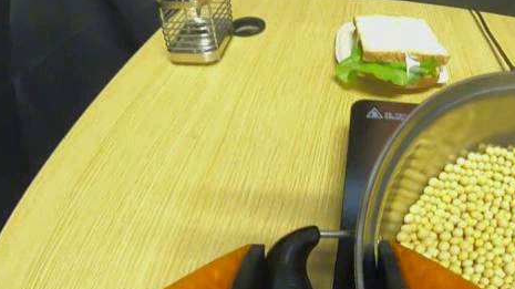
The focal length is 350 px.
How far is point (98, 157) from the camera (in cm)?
33.8
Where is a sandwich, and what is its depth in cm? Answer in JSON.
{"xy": [393, 52], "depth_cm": 41.8}
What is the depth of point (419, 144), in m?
0.202
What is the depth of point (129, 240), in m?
0.262
